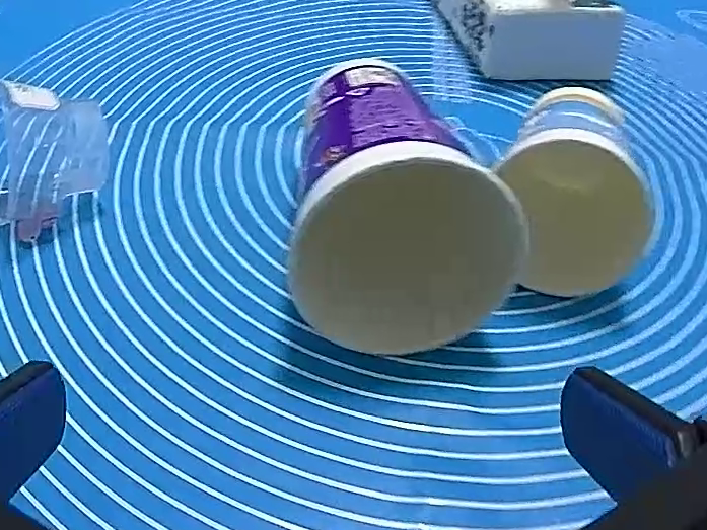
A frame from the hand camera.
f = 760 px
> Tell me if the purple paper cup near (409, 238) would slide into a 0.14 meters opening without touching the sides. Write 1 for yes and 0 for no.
1
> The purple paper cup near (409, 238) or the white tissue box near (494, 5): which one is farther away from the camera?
The white tissue box, it's more distant.
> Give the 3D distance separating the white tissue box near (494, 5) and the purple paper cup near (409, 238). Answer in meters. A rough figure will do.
The distance is about 0.22 meters.
